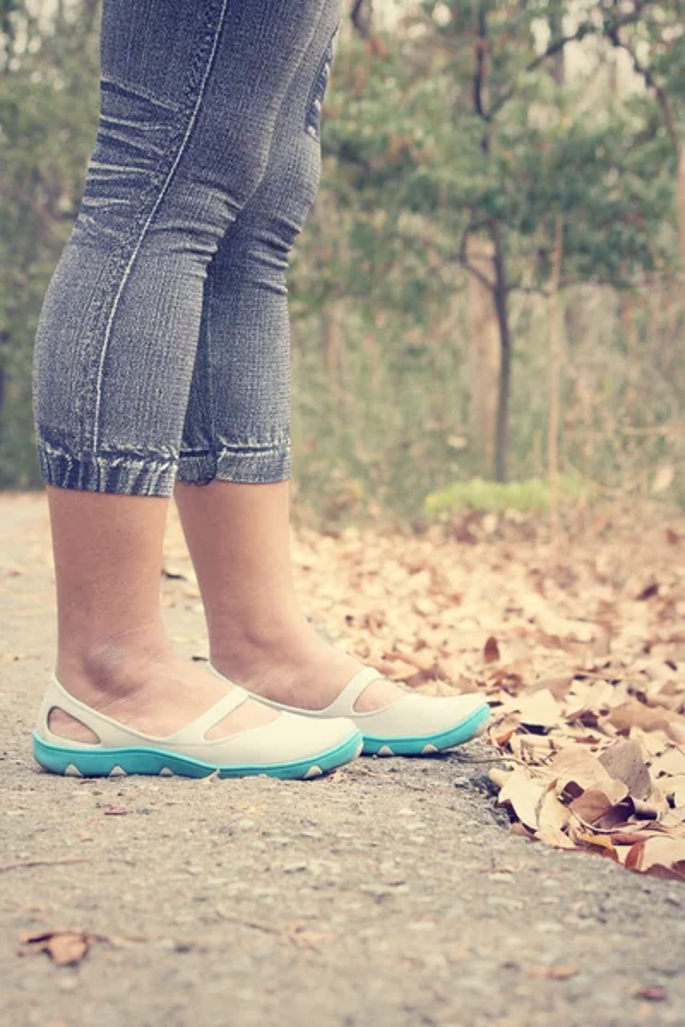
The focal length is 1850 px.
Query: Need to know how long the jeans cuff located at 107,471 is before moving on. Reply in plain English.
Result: Roughly 0.10m at its longest.
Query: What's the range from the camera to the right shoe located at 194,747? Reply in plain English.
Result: 1.43m, roughly.
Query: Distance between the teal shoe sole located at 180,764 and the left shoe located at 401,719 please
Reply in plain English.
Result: It's about 0.22m.
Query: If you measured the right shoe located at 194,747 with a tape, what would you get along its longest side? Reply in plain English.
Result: Somewhere around 0.25m.
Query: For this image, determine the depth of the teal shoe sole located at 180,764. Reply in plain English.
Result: Approximately 1.43m.
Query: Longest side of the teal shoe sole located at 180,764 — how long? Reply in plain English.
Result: It's about 0.25m long.
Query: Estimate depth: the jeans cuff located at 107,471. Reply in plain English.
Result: About 1.38m from the camera.
